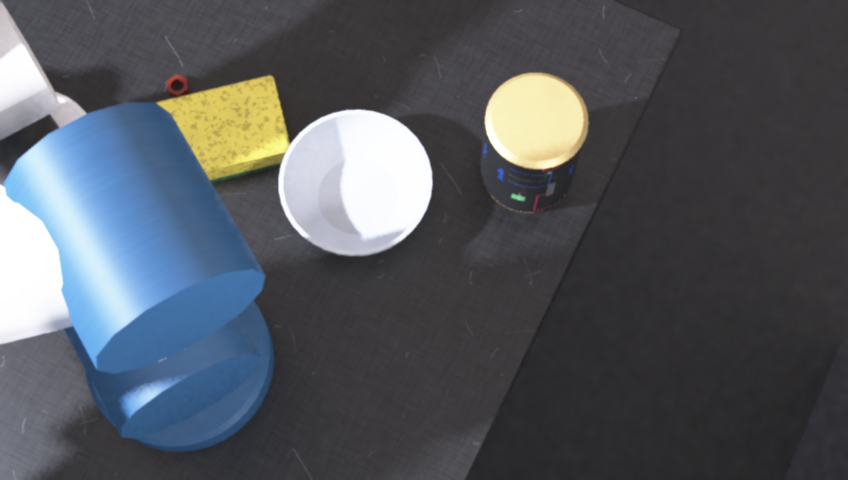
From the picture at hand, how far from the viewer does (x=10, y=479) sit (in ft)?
3.308

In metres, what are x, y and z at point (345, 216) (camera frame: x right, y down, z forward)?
(-0.062, -0.018, 1.062)

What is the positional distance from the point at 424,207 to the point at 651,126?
2.539 feet

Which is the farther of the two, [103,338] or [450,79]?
[450,79]

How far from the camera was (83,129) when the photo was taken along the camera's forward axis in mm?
728

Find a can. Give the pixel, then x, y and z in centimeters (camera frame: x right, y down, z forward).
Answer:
[532,141], at (7.7, -7.0, 96.6)

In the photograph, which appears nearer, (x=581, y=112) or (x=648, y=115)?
(x=581, y=112)

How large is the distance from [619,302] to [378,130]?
0.685 m

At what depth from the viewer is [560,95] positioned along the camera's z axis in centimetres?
97.6

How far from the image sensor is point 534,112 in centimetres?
97.2

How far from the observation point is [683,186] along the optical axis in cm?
170.9

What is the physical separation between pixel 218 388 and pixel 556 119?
0.304 metres

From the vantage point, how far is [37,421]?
1.021 meters

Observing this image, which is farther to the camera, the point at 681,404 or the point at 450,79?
the point at 681,404

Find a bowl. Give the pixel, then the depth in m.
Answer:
[355, 182], 1.070 m

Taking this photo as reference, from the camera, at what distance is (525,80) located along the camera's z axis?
3.214ft

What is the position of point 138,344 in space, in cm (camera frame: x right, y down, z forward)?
(-15.6, 5.7, 74.1)

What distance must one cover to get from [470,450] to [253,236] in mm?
237

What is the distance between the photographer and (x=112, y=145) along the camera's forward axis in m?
0.727
